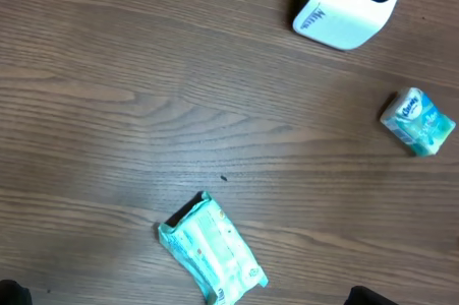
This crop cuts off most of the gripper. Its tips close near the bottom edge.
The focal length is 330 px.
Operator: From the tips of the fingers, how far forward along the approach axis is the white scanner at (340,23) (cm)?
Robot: Looks like 32.8 cm.
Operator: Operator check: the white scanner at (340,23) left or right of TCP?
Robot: I'd say right.
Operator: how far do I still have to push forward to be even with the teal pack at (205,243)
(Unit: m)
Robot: Approx. 0.206 m.
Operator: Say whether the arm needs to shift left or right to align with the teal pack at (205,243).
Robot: From what I can see, right.
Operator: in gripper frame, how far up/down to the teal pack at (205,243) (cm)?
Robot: In the gripper's own frame, the vertical correction needed to align with the teal pack at (205,243) is 13.1 cm down.
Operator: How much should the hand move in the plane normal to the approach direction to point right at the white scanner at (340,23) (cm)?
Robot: Move the gripper 16.9 cm right and 7.2 cm up.
